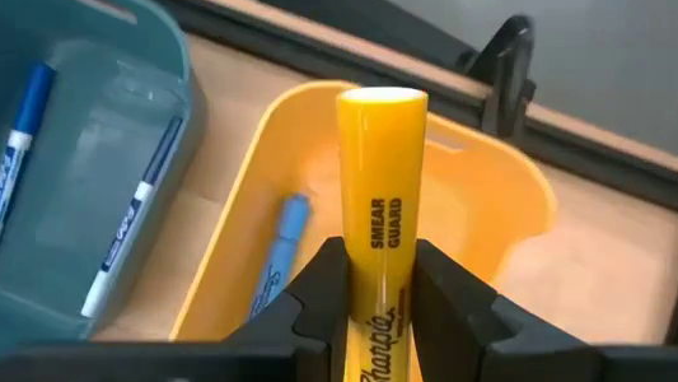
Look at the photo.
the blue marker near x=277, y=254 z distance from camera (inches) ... 9.7
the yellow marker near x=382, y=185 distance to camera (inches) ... 3.2
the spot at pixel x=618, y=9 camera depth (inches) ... 40.8
